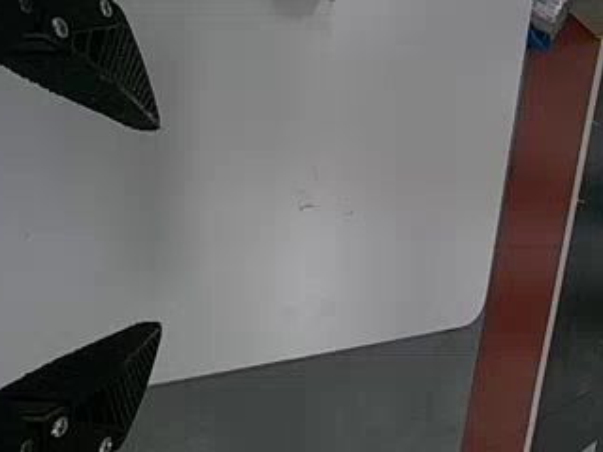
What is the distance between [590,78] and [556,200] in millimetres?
830

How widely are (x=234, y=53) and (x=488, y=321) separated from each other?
2293 mm

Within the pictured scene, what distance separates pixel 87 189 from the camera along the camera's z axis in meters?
0.260

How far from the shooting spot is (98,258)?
0.887ft

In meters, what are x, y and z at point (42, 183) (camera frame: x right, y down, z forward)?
(-0.153, -0.025, 0.246)

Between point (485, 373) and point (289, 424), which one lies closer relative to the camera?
point (289, 424)

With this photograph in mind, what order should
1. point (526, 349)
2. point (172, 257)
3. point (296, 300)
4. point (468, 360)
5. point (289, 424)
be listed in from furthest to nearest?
point (526, 349), point (468, 360), point (289, 424), point (296, 300), point (172, 257)

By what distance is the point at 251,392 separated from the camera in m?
1.383

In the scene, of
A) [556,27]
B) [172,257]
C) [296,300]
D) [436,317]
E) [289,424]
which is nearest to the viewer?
[172,257]

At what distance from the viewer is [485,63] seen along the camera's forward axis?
47.3 centimetres

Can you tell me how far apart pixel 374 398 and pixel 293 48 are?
1714mm

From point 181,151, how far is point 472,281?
409 mm

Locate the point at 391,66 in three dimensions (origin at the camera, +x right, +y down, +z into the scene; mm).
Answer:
(86, -153, 388)

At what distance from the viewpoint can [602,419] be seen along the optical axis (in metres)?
3.677

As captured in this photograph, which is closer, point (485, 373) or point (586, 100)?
point (485, 373)

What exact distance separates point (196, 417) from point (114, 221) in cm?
119.0

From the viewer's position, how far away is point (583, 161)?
8.640 ft

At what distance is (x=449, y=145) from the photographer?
1.500 feet

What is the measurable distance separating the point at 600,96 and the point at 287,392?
2.794 m

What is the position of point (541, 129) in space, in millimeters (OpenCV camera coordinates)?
(1357, -549, 2238)

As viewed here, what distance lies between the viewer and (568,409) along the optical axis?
3131 millimetres

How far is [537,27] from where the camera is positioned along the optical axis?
6.022 feet

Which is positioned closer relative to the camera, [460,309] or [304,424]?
[460,309]
